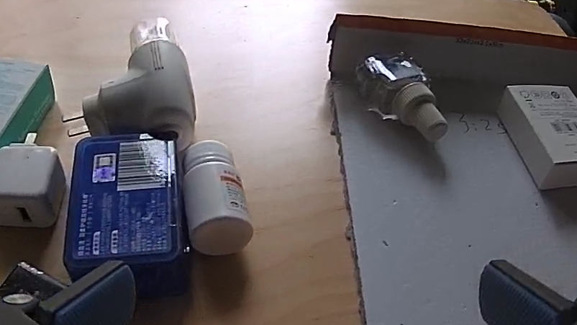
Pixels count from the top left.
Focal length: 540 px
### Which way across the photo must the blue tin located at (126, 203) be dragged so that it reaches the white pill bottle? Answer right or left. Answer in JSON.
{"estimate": "right"}

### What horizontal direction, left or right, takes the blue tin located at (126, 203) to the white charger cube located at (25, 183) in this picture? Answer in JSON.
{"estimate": "left"}

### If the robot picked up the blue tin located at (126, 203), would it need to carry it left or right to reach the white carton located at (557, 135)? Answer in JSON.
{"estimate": "right"}

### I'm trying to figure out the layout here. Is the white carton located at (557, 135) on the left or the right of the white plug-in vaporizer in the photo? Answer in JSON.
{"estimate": "right"}

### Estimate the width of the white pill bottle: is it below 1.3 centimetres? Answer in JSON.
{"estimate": false}

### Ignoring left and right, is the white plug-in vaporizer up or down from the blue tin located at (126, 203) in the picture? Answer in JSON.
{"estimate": "up"}

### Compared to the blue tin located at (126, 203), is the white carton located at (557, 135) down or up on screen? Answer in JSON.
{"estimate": "up"}

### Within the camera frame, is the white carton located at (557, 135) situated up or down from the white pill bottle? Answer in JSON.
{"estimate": "up"}

